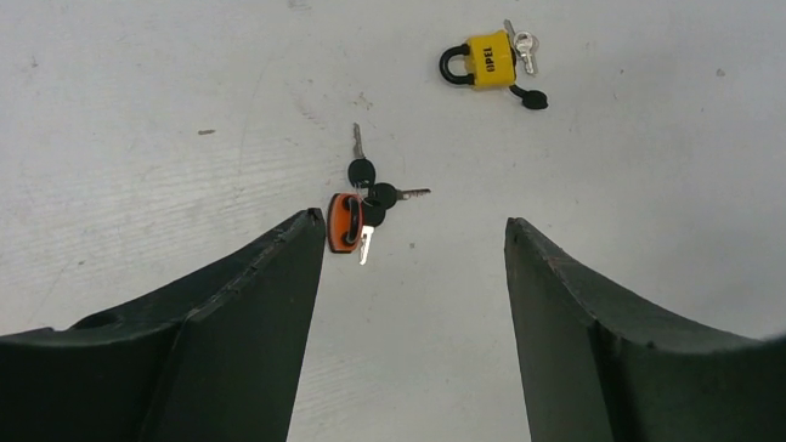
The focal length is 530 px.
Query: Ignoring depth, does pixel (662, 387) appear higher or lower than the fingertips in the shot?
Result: Lower
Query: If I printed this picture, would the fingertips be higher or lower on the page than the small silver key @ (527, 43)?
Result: Lower
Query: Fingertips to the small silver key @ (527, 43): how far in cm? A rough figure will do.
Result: Roughly 39 centimetres
